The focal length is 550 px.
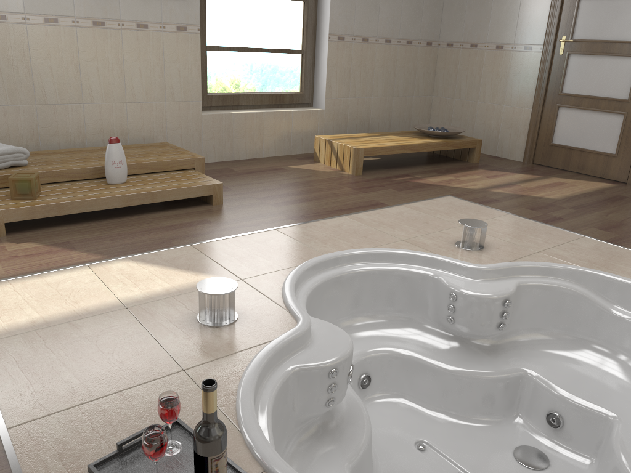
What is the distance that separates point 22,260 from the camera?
2.44 m

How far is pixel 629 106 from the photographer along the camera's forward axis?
4.45 metres

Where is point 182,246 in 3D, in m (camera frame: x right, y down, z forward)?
(-0.66, 0.05, 2.70)

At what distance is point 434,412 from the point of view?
256 cm

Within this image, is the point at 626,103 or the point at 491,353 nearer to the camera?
the point at 491,353

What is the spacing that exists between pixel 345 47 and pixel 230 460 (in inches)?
174

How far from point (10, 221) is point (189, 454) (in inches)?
75.5

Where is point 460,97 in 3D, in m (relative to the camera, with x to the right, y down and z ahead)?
(1.51, -1.45, 5.72)

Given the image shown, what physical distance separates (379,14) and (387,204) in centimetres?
248

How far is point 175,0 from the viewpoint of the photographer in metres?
4.00

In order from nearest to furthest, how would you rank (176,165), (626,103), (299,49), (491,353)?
1. (491,353)
2. (176,165)
3. (626,103)
4. (299,49)

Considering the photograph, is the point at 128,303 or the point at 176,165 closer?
the point at 128,303

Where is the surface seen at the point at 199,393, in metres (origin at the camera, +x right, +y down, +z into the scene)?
(-0.34, 0.46, 1.59)

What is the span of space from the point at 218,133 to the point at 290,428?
3132 millimetres

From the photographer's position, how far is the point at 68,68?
3.70 meters

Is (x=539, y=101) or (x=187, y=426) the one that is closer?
(x=187, y=426)

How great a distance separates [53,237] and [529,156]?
422cm

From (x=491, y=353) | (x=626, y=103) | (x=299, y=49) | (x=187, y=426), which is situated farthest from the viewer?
(x=299, y=49)

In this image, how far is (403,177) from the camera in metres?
4.41

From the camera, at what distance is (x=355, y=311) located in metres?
2.74

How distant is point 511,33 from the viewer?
5145 millimetres

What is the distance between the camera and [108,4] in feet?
12.3

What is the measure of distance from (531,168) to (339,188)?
2.10 metres
